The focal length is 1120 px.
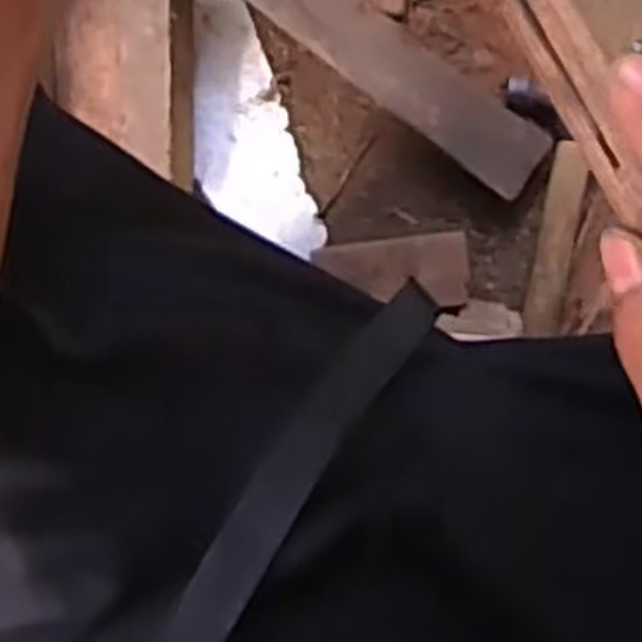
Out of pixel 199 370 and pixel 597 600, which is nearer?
pixel 597 600

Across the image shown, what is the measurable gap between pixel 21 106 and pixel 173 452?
188mm

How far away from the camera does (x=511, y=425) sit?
50.3 centimetres

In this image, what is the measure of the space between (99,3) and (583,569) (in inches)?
22.10

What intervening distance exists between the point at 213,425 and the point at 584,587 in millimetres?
181

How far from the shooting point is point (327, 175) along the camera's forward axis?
883mm

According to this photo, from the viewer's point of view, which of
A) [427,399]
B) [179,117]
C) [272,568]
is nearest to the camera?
[272,568]

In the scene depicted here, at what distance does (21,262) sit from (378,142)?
44.3cm

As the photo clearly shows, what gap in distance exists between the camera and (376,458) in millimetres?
488

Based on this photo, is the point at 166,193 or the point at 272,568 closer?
the point at 272,568

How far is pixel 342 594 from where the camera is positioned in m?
0.472

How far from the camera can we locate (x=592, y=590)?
0.480m

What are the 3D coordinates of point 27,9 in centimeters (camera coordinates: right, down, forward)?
(-9.6, -10.3, 37.3)

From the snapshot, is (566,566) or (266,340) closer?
(566,566)

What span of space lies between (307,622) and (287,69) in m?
0.520

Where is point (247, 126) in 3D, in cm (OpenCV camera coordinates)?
(-5.8, -15.4, 88.2)

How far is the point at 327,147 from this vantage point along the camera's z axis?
881 millimetres

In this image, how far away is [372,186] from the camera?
2.907 feet

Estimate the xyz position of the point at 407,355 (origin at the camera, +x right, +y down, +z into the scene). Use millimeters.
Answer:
(41, 16, 526)

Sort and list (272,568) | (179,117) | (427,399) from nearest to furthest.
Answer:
(272,568)
(427,399)
(179,117)

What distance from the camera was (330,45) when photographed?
790 millimetres

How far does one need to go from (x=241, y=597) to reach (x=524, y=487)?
0.127 m

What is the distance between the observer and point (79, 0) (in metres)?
0.834
